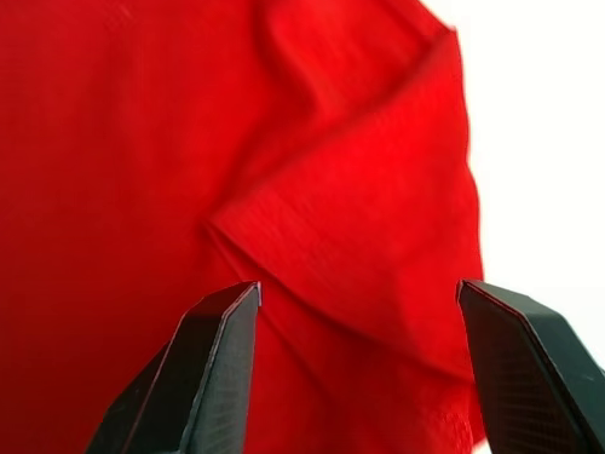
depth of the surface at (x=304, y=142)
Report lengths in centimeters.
12.8 cm.
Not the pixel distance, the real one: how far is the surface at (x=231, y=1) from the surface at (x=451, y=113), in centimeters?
7.6 cm.
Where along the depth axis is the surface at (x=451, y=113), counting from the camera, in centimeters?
14.4 cm.
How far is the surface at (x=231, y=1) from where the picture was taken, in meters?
0.150 m.
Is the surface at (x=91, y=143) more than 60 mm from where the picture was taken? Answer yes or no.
Yes.
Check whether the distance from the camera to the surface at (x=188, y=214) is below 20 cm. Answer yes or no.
Yes.
